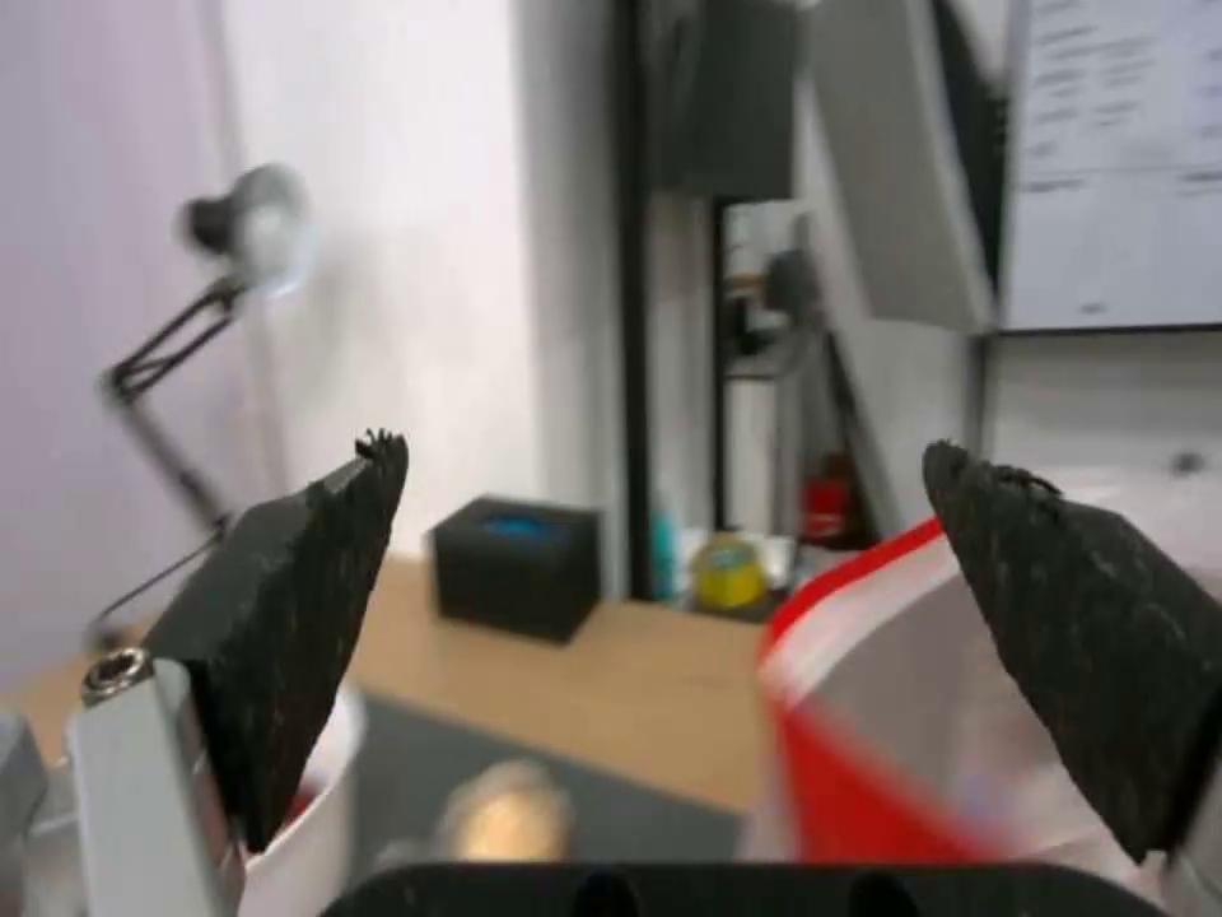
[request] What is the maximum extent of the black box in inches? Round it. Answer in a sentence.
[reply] I'd guess 8 inches.
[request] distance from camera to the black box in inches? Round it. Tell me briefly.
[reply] Looks like 30 inches.
